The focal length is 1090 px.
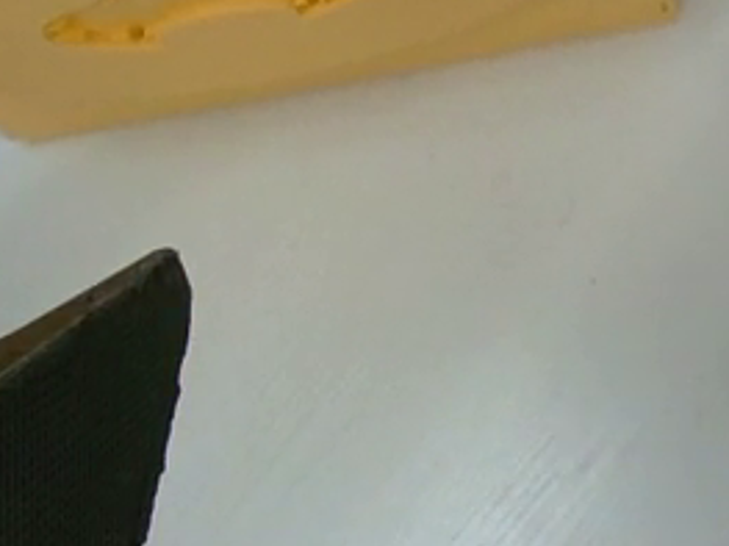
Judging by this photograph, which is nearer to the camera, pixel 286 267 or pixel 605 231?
pixel 605 231

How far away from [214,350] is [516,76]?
181mm

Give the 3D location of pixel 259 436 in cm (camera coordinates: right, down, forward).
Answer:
(-4.2, 6.7, 47.9)

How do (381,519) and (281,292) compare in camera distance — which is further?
(281,292)

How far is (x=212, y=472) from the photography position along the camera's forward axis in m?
0.483

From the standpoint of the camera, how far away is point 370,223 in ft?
1.599

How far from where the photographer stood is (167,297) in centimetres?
14.9

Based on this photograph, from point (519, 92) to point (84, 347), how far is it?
37.7cm

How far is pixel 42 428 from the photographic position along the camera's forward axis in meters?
0.112

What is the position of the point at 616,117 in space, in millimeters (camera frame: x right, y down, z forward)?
(108, -66, 452)

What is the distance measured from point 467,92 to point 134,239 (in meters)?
0.175

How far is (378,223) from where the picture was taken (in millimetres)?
485

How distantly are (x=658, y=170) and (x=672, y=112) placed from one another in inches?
1.06

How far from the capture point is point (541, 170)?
0.460 metres

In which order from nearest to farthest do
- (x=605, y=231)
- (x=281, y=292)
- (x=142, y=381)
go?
1. (x=142, y=381)
2. (x=605, y=231)
3. (x=281, y=292)

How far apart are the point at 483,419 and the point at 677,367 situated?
0.262 feet

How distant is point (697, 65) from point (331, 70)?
6.40 inches

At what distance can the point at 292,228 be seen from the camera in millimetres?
503

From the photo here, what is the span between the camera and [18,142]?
0.588 meters

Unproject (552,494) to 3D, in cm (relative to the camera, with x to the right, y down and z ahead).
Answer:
(7.3, 8.4, 41.9)

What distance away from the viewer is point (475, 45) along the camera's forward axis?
1.535 feet

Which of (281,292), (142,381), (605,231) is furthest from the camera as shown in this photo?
(281,292)
